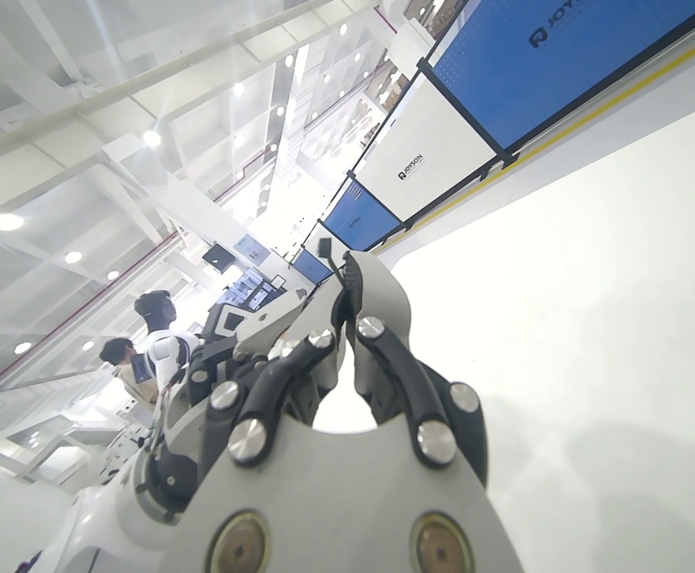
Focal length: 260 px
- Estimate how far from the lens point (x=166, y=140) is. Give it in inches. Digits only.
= 192.4
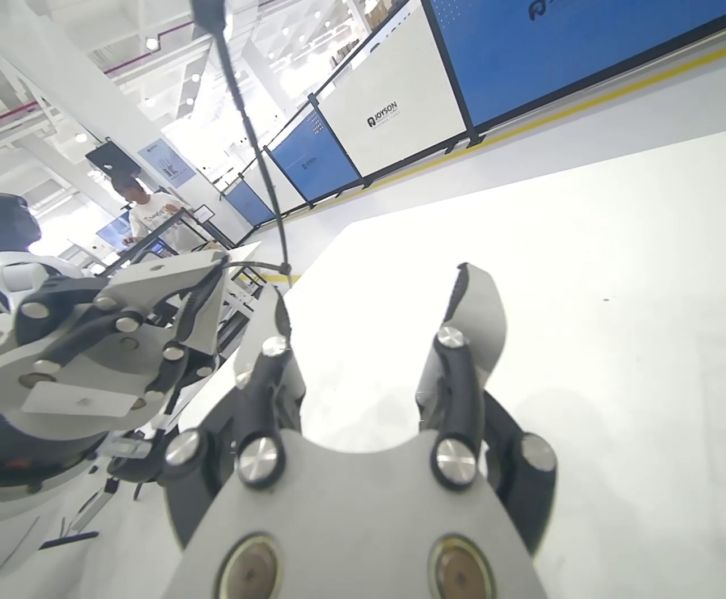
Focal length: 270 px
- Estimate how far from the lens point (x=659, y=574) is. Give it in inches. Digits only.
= 4.6
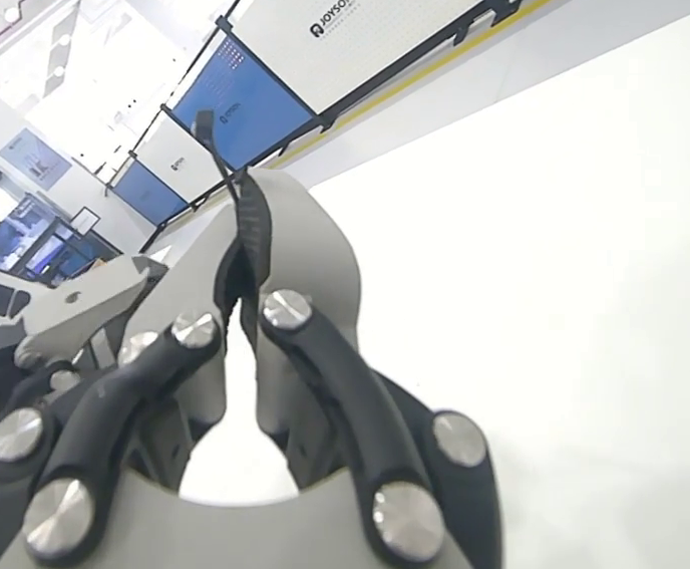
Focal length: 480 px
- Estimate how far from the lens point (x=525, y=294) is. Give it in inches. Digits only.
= 12.4
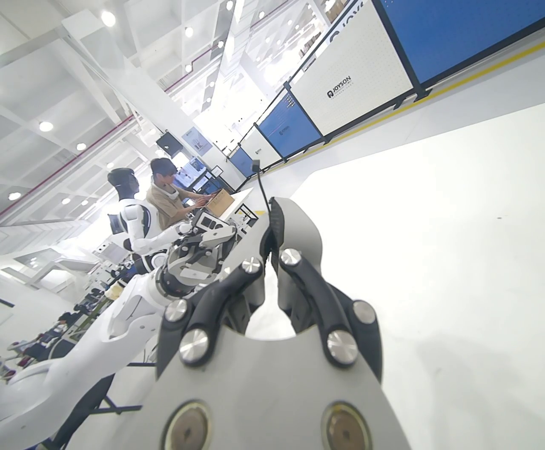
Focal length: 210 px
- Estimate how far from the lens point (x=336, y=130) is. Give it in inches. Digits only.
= 115.4
